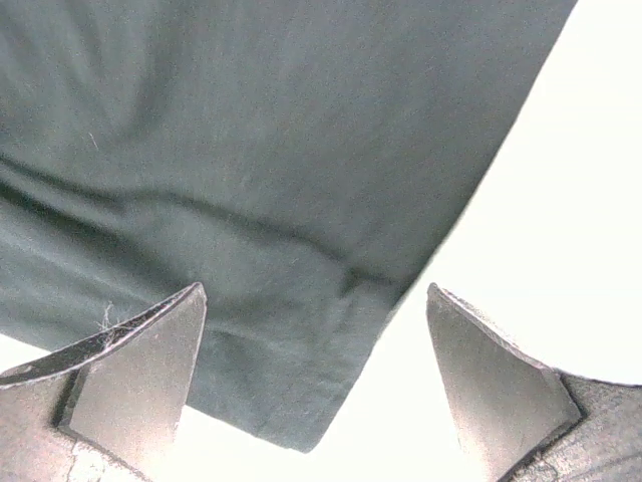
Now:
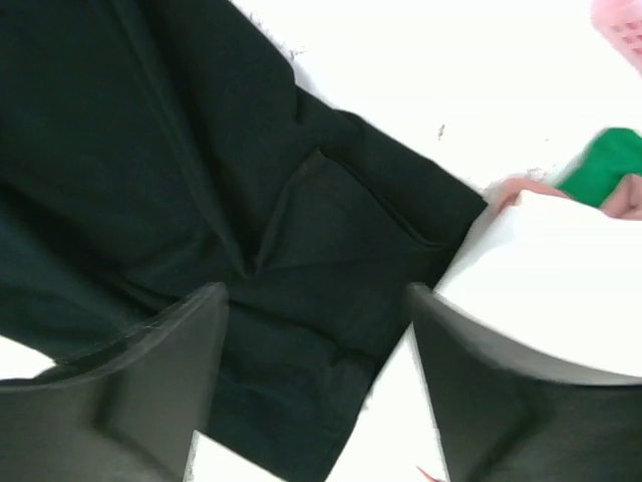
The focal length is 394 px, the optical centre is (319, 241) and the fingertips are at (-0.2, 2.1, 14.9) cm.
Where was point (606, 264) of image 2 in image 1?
out of view
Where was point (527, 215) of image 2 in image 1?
out of view
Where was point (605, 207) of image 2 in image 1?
out of view
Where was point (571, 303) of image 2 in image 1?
out of view
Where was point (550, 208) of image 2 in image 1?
out of view
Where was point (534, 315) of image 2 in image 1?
out of view
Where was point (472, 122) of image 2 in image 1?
out of view
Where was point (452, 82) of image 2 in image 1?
out of view
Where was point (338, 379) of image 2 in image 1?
[346, 314]
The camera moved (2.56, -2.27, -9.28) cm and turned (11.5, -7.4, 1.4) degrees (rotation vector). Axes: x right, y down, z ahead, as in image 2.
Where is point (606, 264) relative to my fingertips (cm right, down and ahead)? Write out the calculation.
In image 1: out of view, so can't triangulate
Estimated depth ≈ 19.4 cm
Right of the camera ≈ 14.3 cm
Down from the camera ≈ 1.1 cm
From the fingertips = (right, down, depth) − fingertips = (14.3, 1.1, 19.4) − (-0.2, 2.1, 14.9) = (14.5, -1.0, 4.5) cm
Between the fingers? no
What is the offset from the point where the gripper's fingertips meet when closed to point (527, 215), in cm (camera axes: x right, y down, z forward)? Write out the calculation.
In image 1: out of view, so can't triangulate
Estimated depth ≈ 22.4 cm
Right of the camera = (x − centre x) × depth / focal length = (527 − 319) × 22.4 / 394 = 11.8 cm
Down from the camera = (y − centre y) × depth / focal length = (215 − 241) × 22.4 / 394 = -1.5 cm
From the fingertips = (right, down, depth) − fingertips = (11.8, -1.5, 22.4) − (-0.2, 2.1, 14.9) = (12.0, -3.6, 7.5) cm
Between the fingers? no
